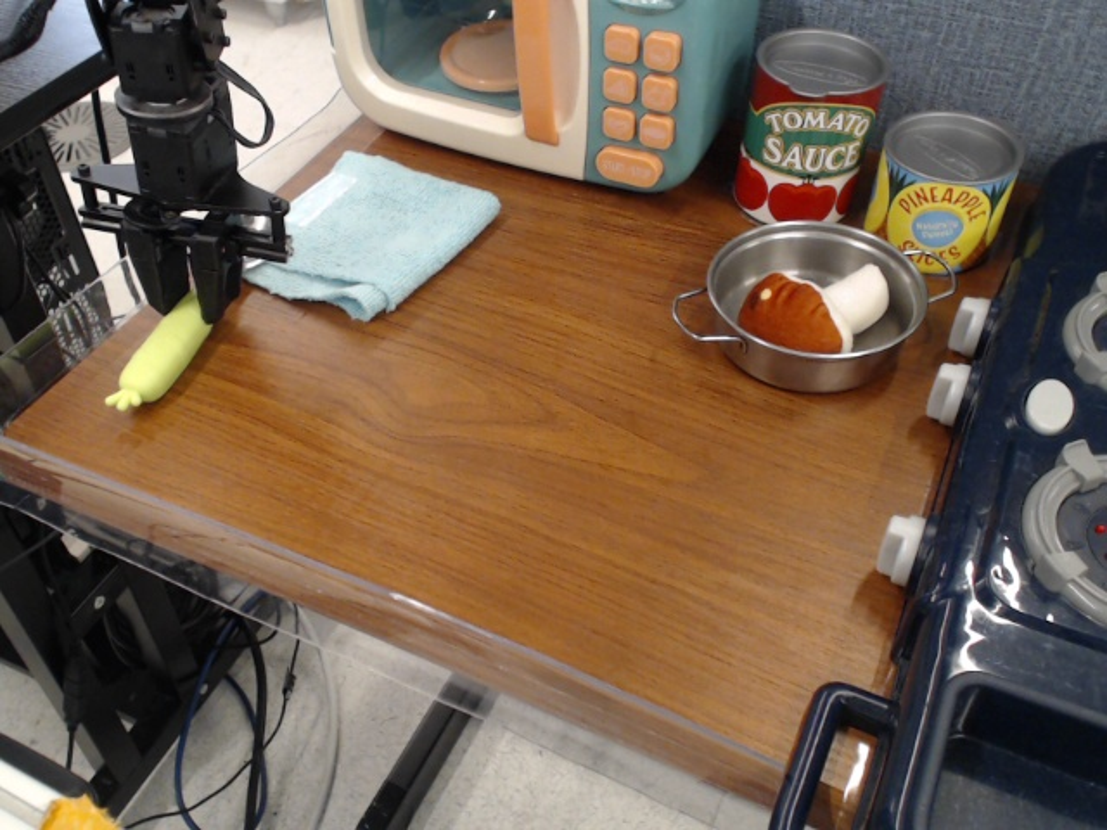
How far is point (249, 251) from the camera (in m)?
0.489
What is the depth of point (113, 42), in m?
0.426
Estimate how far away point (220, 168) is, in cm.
48.7
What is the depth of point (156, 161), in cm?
46.0
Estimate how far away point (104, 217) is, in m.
0.492
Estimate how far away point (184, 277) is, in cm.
52.6
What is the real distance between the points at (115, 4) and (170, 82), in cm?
4.2
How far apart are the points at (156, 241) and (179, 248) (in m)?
0.027
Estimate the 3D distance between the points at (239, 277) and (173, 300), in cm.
3.5
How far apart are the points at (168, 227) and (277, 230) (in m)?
0.053
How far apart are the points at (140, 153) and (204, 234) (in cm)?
4.4
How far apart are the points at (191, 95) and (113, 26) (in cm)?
3.9
